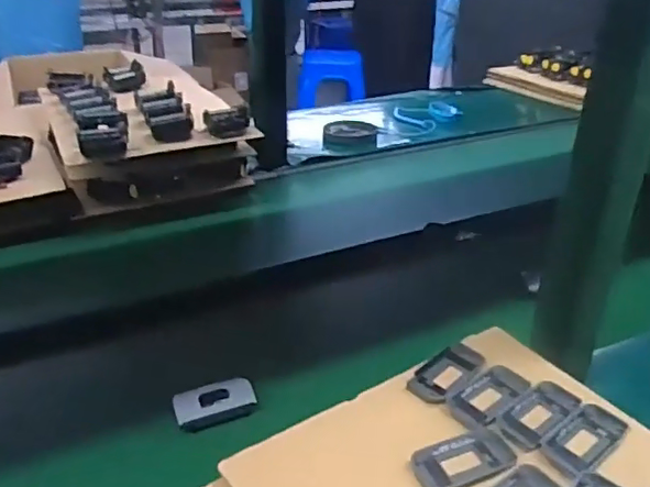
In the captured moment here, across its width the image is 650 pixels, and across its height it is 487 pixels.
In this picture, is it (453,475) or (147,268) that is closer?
(453,475)

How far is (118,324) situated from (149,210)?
37.2 centimetres

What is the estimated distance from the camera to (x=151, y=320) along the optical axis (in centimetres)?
77.2

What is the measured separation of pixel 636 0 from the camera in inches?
17.77

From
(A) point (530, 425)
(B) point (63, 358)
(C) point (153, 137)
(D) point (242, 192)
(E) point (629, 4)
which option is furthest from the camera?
(D) point (242, 192)

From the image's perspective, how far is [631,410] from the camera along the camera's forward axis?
2.013ft

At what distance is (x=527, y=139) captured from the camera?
45.65 inches

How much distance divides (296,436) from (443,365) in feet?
0.489

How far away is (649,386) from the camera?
63.7cm

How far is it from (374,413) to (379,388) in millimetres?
31

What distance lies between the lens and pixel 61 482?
0.603 m

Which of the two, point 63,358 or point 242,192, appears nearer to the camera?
point 63,358

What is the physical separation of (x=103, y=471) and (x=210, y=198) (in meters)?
0.558

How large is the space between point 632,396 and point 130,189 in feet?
2.490

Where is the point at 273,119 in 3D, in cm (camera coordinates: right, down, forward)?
(-8.8, -21.3, 110.7)

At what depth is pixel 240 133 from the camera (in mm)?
1046

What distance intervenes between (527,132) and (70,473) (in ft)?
3.028

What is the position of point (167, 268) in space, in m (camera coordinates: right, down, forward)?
(-0.257, 0.041, 1.056)

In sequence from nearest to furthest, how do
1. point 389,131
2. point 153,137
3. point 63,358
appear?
1. point 63,358
2. point 153,137
3. point 389,131

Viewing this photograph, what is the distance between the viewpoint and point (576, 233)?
1.746 feet

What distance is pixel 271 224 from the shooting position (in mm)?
1155

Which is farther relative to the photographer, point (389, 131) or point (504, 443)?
point (389, 131)

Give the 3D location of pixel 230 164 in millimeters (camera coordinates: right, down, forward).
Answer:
(-159, -133, 1090)
